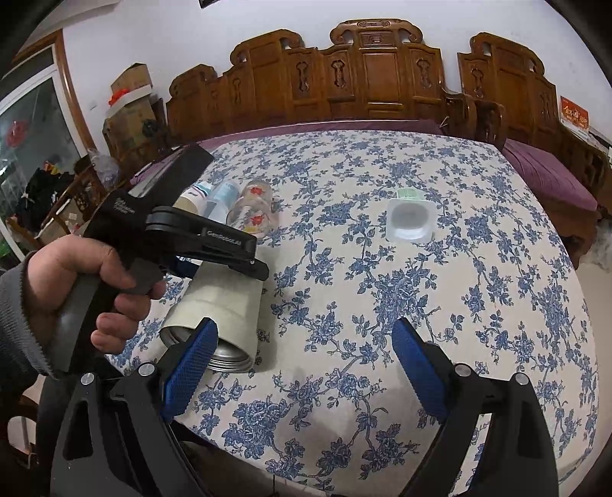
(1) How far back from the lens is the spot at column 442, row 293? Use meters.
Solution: Its depth is about 0.230 meters.
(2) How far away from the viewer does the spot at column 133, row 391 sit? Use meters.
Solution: About 0.056 meters from the camera.
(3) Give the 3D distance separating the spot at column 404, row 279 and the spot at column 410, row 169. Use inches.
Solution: 11.4 inches
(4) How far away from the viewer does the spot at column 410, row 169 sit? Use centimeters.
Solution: The spot at column 410, row 169 sits about 42.9 centimeters away.
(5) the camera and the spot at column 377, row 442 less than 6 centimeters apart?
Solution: No.
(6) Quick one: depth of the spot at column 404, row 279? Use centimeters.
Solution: I'd say 25.6 centimeters.
